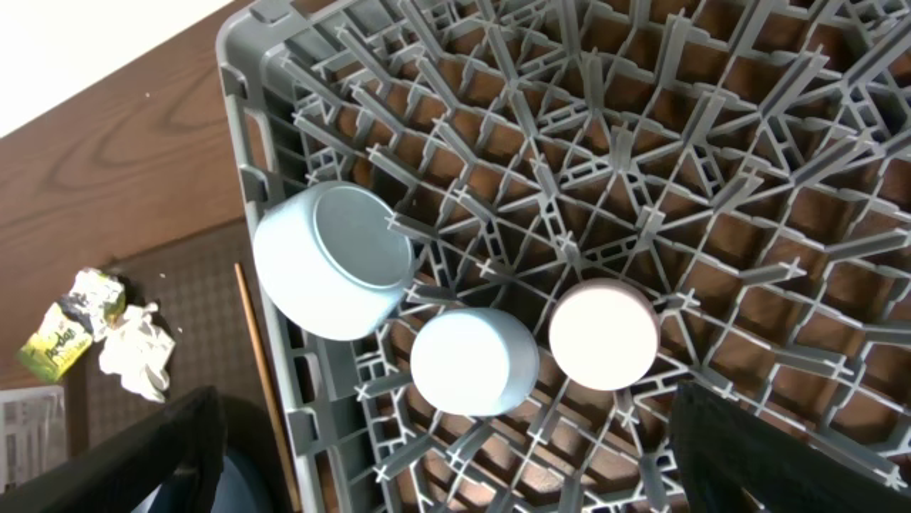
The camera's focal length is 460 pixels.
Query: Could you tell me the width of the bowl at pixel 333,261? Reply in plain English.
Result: The estimated width of the bowl at pixel 333,261 is 10.1 cm.
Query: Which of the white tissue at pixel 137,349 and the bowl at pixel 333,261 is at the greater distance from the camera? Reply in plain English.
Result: Comparing how far the white tissue at pixel 137,349 and the bowl at pixel 333,261 are from the camera, the farther is the white tissue.
